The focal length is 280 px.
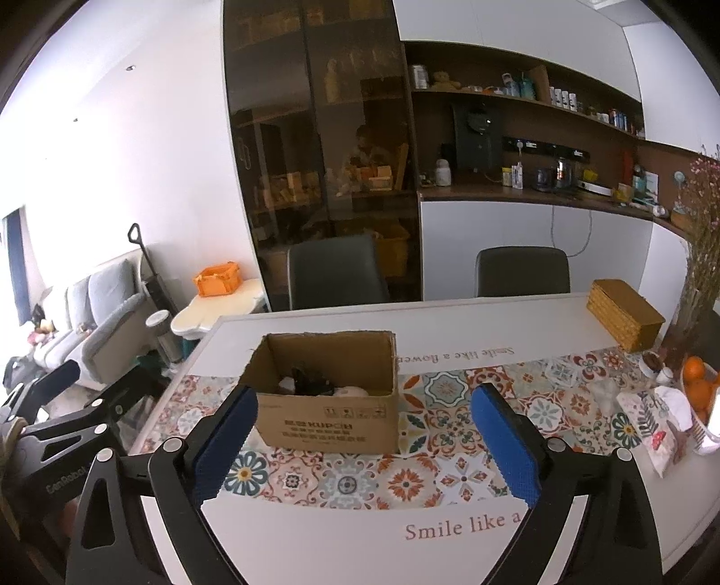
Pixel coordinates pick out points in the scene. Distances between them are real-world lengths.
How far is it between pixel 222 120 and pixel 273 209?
812mm

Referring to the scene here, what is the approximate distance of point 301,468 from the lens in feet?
1.319

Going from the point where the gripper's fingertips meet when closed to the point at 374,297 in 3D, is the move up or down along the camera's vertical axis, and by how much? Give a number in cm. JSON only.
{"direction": "up", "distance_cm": 8.8}

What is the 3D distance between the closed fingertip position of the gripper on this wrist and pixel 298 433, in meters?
0.326

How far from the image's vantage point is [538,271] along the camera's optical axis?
0.780 metres

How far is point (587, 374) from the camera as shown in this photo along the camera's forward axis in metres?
0.470

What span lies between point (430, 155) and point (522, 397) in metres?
1.326

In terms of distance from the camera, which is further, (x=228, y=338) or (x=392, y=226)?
(x=392, y=226)

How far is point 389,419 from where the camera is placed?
0.357 metres

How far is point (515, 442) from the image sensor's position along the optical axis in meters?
0.075

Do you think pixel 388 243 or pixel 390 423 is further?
pixel 388 243

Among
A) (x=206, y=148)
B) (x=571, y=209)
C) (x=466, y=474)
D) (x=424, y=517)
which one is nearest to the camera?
(x=424, y=517)

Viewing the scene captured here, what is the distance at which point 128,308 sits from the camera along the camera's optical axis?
1498 mm

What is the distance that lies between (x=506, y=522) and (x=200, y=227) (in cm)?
211.1

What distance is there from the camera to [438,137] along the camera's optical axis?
1.262 metres

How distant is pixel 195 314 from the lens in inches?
57.21

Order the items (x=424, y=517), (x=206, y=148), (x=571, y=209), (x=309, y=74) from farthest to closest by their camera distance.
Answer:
(x=206, y=148), (x=571, y=209), (x=309, y=74), (x=424, y=517)

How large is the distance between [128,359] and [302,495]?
2016mm

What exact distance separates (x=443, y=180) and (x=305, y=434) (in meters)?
1.280

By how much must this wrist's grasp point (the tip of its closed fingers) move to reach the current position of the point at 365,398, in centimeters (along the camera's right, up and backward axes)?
(0.1, -7.6, -20.9)

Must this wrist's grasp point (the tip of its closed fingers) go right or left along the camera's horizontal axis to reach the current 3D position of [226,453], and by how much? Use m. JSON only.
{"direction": "left", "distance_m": 0.052}

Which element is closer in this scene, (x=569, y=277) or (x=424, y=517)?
(x=424, y=517)

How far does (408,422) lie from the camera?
1.530 ft

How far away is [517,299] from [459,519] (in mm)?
677

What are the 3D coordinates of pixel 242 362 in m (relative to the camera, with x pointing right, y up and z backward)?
(-0.315, -0.137, -0.660)

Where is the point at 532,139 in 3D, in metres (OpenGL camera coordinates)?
(0.982, 0.996, -1.177)

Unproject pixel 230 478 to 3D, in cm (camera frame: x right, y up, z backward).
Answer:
(-23.5, -29.6, -38.0)
